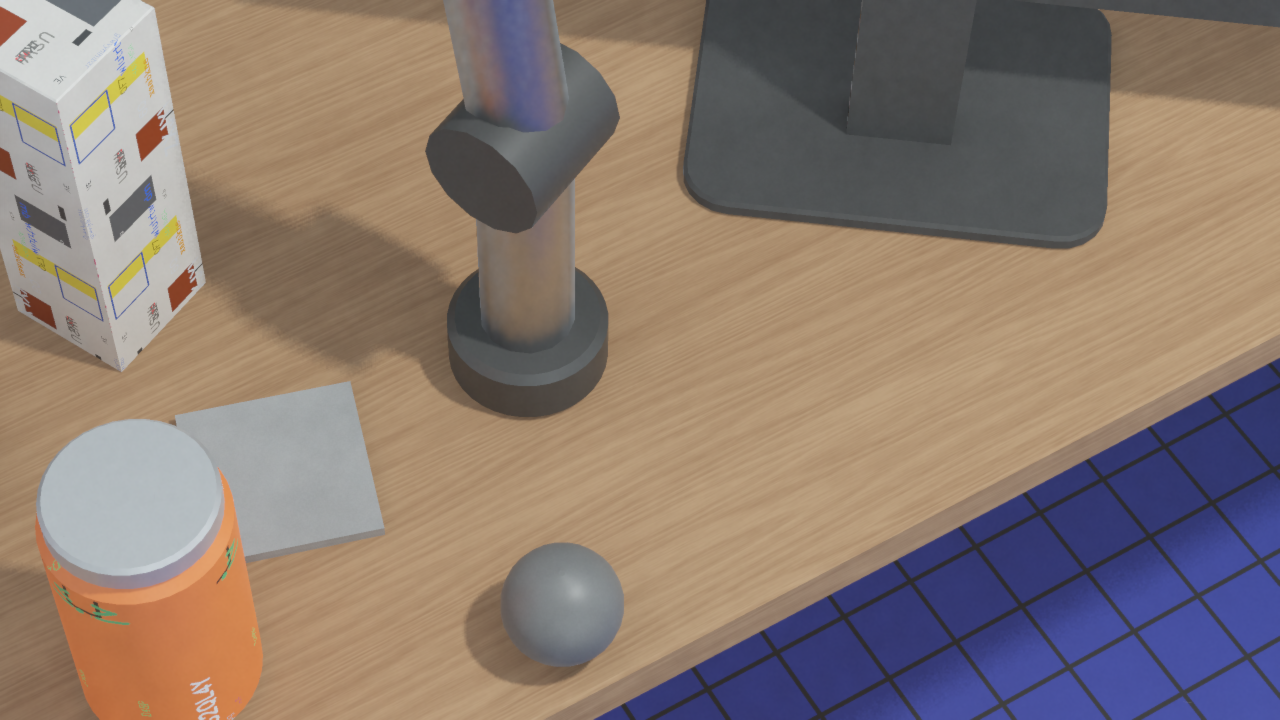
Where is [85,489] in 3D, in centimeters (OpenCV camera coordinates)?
(-22.9, 5.4, 113.4)

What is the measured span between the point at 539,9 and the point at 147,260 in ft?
0.922

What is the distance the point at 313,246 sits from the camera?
4.590 feet

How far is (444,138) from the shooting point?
119.7 cm

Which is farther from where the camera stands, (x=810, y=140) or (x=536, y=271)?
(x=810, y=140)

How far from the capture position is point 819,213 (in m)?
1.406

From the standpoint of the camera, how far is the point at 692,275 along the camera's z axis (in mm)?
1393

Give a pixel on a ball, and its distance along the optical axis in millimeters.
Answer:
(562, 604), 1222 millimeters

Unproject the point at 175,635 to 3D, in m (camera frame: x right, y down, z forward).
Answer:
(-0.196, 0.116, 1.155)

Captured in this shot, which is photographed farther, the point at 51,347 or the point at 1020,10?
the point at 1020,10

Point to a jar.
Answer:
(149, 574)

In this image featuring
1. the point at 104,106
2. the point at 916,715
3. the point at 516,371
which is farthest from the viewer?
the point at 916,715

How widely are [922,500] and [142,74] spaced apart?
1.374 feet

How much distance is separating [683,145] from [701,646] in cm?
29.3

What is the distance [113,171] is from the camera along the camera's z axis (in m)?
1.252

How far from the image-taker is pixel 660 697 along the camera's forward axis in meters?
1.991

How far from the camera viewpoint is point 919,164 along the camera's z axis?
1.424 meters

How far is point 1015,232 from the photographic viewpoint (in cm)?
140.1

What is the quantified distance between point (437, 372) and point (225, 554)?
236mm
